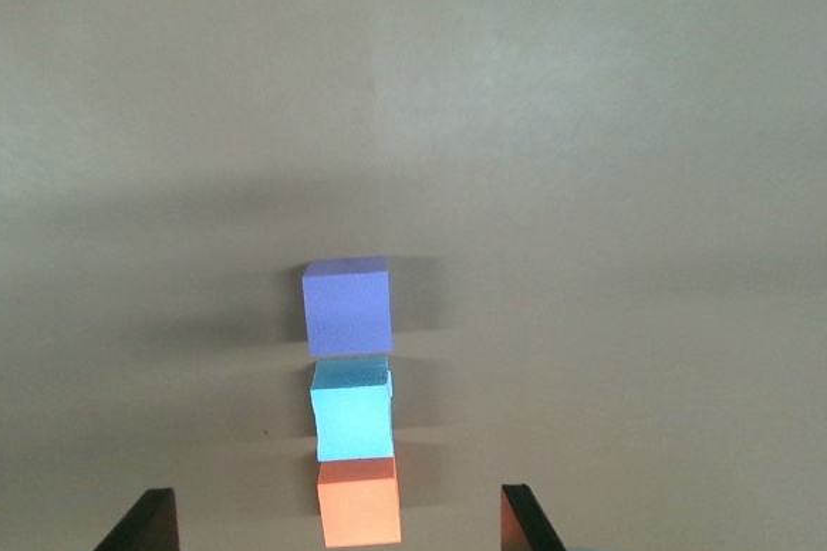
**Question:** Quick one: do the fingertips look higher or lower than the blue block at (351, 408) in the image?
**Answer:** In the image, the fingertips appear lower than the blue block at (351, 408).

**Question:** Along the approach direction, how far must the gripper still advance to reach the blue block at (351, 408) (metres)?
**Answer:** 0.250 metres or so.

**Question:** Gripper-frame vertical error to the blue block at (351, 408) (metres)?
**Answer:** Move 0.056 metres down.

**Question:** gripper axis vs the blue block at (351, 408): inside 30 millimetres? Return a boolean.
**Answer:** False

